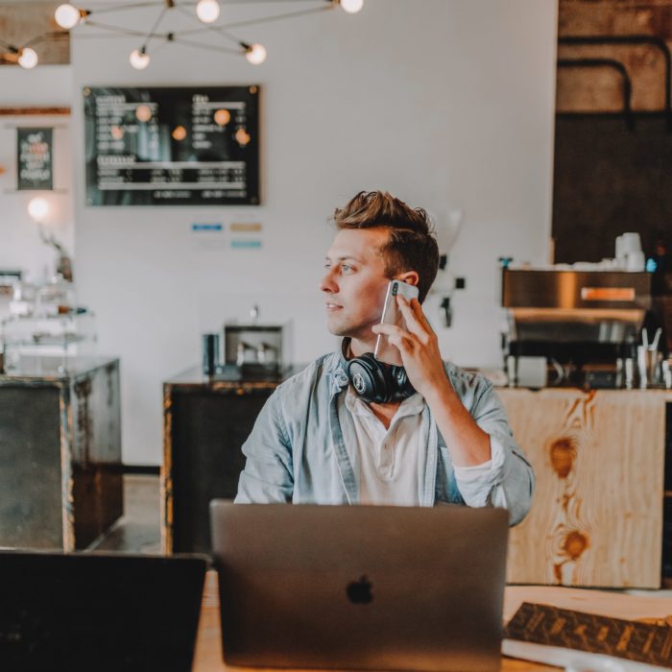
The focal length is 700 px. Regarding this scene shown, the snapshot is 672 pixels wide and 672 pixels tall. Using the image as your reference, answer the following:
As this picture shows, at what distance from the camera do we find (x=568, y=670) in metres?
0.95

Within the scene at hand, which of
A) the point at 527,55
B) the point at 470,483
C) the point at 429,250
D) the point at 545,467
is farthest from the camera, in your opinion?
the point at 527,55

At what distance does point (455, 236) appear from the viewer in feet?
11.5

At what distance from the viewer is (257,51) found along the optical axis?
3.44 meters

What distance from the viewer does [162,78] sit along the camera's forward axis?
4.33m

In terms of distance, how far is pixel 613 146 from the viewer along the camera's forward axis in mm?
4555

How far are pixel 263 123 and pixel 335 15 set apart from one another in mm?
766

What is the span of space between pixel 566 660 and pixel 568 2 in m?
4.58

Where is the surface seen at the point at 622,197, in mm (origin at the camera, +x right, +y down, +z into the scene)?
(1877, -909, 4562)

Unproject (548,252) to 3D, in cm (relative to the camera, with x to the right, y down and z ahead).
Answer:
(128, -51, 421)

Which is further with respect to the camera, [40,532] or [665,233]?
[665,233]

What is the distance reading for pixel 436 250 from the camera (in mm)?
1675

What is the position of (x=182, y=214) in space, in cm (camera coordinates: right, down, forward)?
(-97, -77, 440)

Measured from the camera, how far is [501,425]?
146 cm

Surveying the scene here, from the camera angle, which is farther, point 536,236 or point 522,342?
point 536,236

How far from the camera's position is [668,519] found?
3.00 meters

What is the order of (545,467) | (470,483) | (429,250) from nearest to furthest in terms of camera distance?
(470,483) < (429,250) < (545,467)

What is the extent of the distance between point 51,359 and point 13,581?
2.86 m

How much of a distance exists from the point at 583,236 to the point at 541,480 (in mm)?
2291

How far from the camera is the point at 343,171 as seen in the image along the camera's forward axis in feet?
14.0

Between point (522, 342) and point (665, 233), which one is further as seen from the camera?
point (665, 233)

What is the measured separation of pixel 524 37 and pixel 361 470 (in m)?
3.48

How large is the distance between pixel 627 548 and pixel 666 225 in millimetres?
2520
